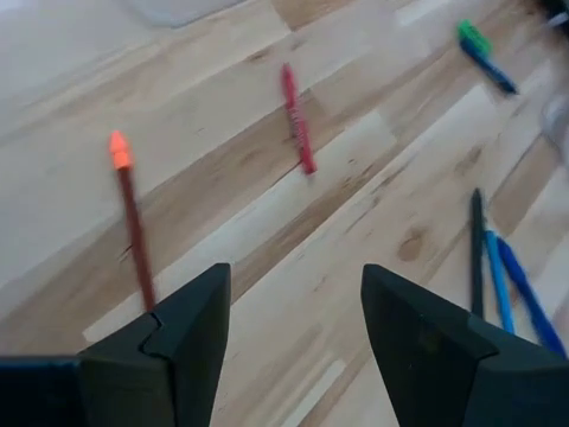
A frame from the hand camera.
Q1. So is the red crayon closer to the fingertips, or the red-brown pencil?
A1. The red-brown pencil

